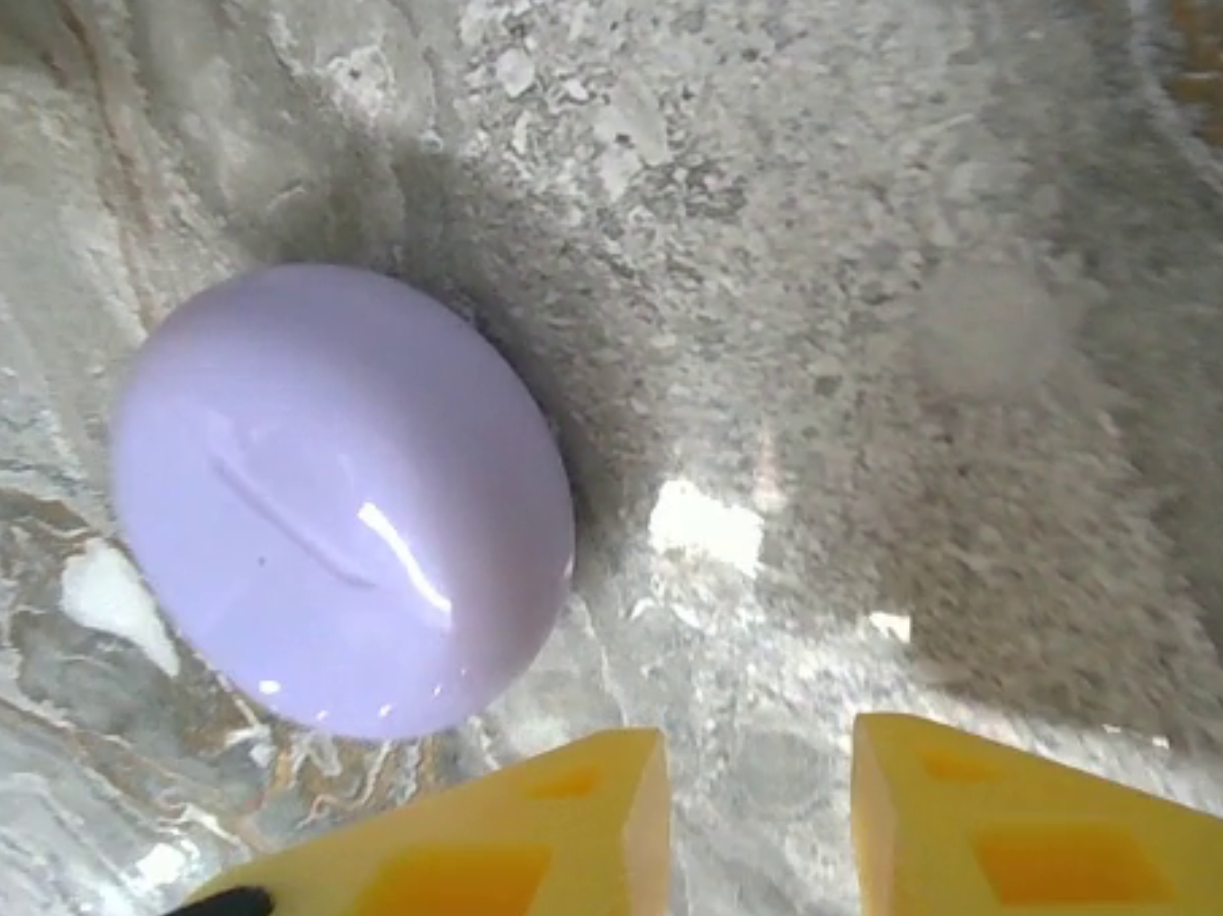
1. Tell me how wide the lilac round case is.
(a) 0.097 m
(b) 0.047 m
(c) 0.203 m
b
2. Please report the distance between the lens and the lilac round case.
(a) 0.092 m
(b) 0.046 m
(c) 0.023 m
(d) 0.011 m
a
